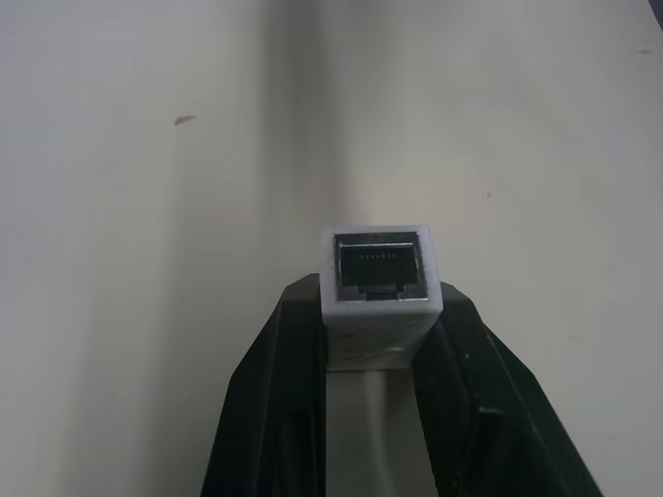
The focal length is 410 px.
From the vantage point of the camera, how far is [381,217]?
0.115 meters

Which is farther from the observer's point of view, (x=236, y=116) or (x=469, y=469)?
(x=236, y=116)

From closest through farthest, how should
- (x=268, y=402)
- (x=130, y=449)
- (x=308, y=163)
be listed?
(x=268, y=402), (x=130, y=449), (x=308, y=163)

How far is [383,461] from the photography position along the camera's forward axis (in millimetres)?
84

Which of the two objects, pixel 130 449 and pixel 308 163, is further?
pixel 308 163

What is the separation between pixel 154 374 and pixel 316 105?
3.65 inches

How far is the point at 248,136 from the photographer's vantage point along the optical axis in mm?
127

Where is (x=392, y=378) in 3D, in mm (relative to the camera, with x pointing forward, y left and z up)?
(91, -13, -29)

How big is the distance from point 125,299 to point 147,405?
0.027m

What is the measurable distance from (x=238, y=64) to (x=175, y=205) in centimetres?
5.8

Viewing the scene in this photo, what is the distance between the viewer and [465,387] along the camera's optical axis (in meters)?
0.061

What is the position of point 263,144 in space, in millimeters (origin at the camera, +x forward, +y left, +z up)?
(125, 21, 33)

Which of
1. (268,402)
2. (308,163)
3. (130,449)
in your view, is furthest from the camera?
(308,163)

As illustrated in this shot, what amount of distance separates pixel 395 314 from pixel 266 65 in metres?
0.107

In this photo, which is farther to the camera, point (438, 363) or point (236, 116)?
point (236, 116)

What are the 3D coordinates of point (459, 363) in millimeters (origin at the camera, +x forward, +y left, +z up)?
(64, -20, -18)

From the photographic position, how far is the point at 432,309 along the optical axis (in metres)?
0.070

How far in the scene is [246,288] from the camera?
0.104 metres

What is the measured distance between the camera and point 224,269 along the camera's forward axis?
0.106 metres

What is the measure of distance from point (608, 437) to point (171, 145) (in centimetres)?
13.6

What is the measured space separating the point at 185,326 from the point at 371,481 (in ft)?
0.179

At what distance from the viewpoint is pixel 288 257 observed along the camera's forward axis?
0.355 ft

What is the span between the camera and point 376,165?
0.123 m
